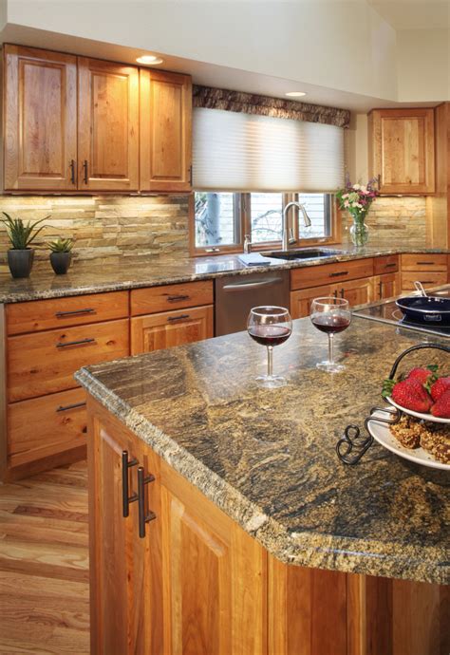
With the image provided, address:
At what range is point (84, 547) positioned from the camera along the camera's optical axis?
2268 mm

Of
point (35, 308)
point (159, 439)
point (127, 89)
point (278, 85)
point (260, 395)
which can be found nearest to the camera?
point (159, 439)

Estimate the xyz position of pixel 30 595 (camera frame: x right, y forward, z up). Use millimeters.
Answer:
(-695, 2002, -960)

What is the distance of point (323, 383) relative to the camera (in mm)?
1362

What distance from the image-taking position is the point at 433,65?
4.93m

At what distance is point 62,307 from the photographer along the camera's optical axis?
281cm

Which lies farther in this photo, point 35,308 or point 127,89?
point 127,89

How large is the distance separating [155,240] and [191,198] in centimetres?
46

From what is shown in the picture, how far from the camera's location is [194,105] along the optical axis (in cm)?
400

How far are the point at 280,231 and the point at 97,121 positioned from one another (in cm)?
212

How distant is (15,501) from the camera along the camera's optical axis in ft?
8.61

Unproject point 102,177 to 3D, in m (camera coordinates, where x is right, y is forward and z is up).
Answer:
(-0.72, 3.27, 0.88)

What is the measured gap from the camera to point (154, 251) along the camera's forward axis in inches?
158

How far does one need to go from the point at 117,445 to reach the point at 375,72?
4354 mm

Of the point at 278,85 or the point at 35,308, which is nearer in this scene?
the point at 35,308

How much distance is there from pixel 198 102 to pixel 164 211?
0.82m

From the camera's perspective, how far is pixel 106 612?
1382 mm

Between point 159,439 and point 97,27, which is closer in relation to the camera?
point 159,439

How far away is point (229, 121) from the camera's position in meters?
4.27

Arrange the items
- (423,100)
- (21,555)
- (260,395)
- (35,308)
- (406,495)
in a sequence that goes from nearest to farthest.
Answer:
(406,495) < (260,395) < (21,555) < (35,308) < (423,100)

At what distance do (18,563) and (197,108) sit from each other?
3189 millimetres

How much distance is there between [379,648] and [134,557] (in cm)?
53

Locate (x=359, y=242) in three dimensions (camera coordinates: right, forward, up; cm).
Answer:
(122, 507, 77)
